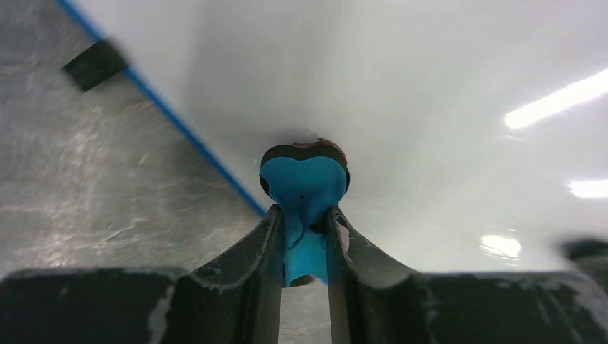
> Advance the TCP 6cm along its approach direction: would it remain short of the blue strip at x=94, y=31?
yes
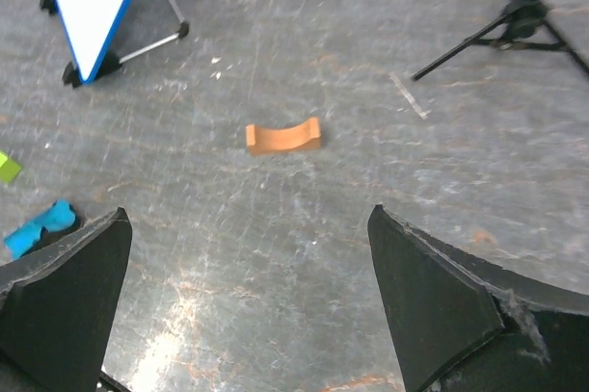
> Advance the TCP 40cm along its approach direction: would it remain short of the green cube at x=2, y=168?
no
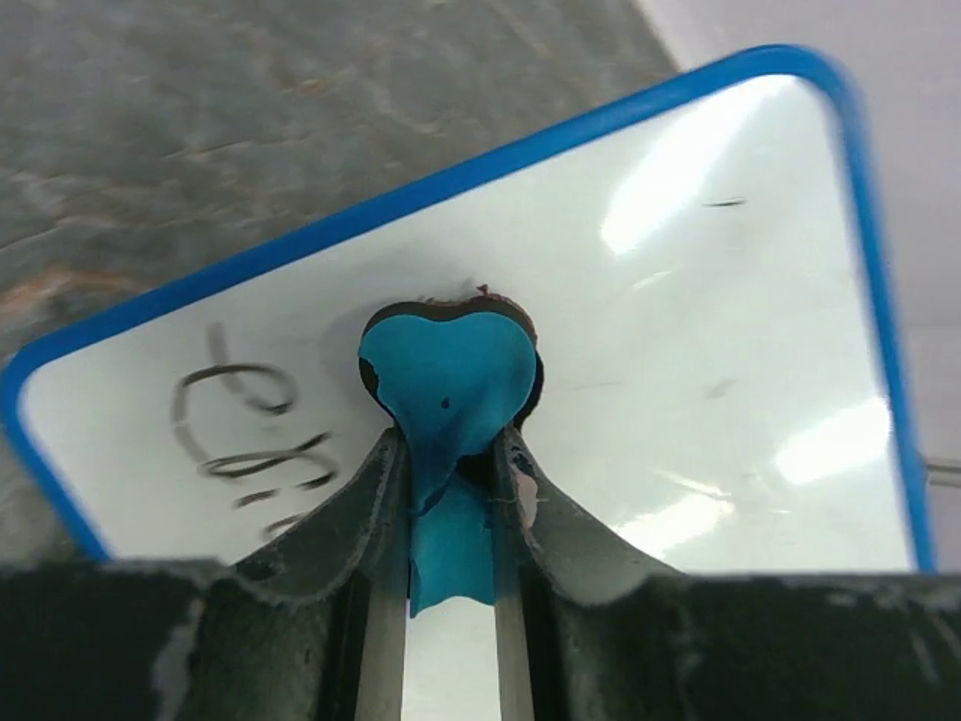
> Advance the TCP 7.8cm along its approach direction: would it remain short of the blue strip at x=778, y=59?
no
